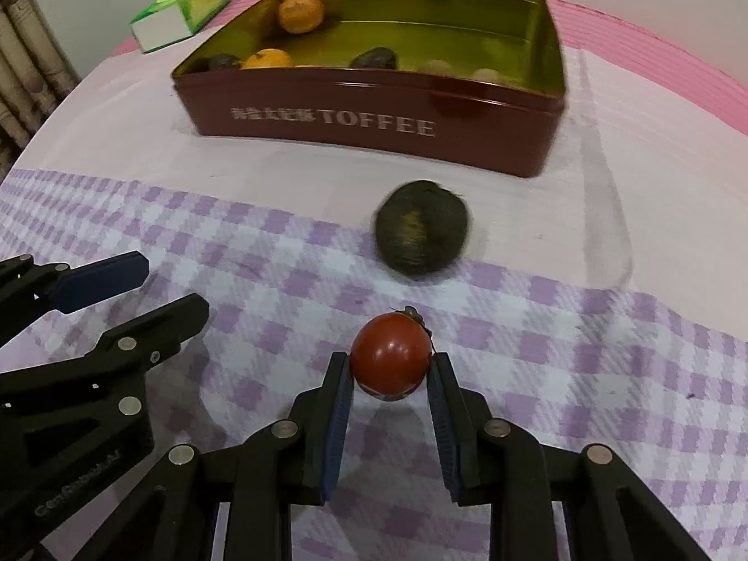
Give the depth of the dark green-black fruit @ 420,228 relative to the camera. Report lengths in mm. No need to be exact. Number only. 130
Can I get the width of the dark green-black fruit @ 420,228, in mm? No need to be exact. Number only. 37
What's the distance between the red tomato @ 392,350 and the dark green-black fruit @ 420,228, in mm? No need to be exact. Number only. 48
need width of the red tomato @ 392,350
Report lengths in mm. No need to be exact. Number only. 26
